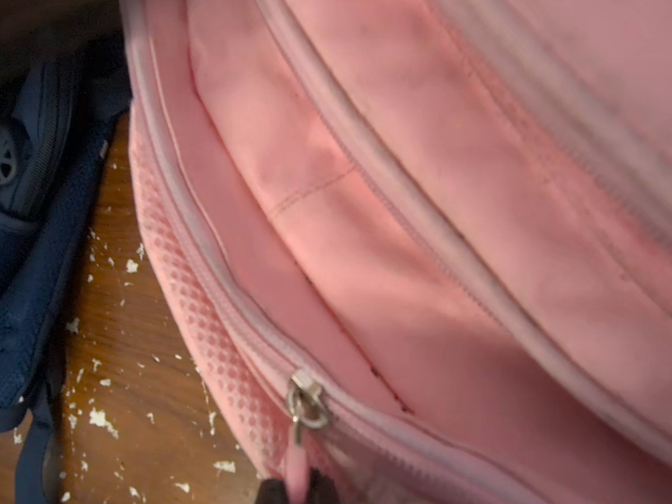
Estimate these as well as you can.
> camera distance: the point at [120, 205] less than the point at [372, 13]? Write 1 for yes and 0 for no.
0
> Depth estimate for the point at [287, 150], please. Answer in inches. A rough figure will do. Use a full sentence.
The distance between the camera and the point at [287, 150] comes out to 5in.
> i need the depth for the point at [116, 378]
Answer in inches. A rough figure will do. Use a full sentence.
The estimated depth of the point at [116, 378] from the camera is 8in.
